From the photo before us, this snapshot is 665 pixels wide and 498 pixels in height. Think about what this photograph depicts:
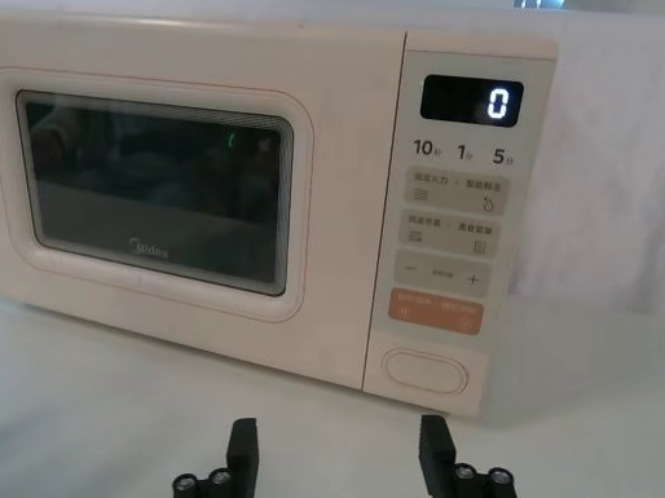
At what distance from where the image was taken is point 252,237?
35.6cm

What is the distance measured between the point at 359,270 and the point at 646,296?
1.545ft

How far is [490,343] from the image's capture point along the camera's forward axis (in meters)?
0.324

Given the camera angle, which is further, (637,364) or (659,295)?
(659,295)

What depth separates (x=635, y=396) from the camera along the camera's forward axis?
411mm

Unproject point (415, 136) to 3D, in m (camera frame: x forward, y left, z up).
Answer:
(0.296, -0.048, 0.064)

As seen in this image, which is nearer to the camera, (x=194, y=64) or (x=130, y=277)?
(x=194, y=64)

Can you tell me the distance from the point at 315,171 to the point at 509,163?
4.50 inches

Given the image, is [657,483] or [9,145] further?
[9,145]

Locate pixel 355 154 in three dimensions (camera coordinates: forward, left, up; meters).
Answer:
(0.311, -0.013, 0.057)

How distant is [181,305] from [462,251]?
0.212 metres

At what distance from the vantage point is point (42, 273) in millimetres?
420

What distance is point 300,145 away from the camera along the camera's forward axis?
320 mm

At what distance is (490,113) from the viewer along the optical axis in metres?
0.282

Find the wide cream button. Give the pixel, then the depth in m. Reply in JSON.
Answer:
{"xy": [425, 370], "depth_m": 0.342}

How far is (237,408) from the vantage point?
0.351 metres

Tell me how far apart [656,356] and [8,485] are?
1.721ft

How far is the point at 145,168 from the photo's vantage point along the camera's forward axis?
1.186 feet
